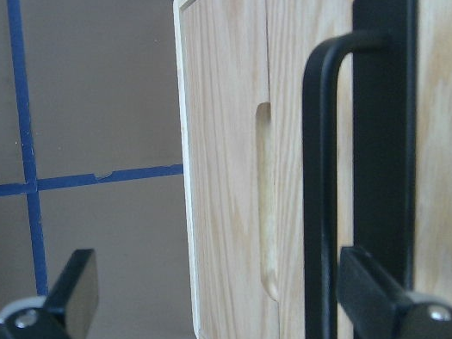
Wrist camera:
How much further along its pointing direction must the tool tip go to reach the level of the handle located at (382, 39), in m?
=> roughly 0.008 metres
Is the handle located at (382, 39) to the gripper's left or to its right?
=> right
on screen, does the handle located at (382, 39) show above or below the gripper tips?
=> above
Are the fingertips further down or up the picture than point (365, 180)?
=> down
